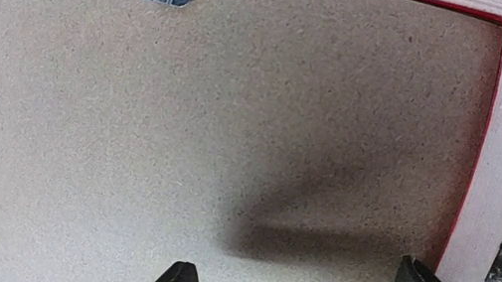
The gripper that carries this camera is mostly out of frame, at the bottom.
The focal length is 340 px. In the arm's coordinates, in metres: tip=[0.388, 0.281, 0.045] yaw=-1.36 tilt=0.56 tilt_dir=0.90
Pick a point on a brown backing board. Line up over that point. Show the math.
Brown backing board: pixel (276, 132)
Where the gripper would land: (310, 263)
Gap right in the image ≈ -0.011 m
Gap up in the image ≈ 0.044 m
Image right, in the arm's axes = (cos(yaw), sin(yaw)) = (cos(-1.36), sin(-1.36)) = (0.209, -0.978)
Image up, in the arm's axes = (-sin(yaw), cos(yaw)) = (0.978, 0.209)
Move = gap right × image right + gap up × image up = -0.011 × (0.209, -0.978) + 0.044 × (0.978, 0.209) = (0.041, 0.020) m
New position = tip + move = (0.388, 0.281) + (0.041, 0.020) = (0.429, 0.301) m
Length of the move = √(0.041² + 0.020²) = 0.046 m
Lined up before the move (within 0.02 m)? 0.046 ≥ 0.02, so no
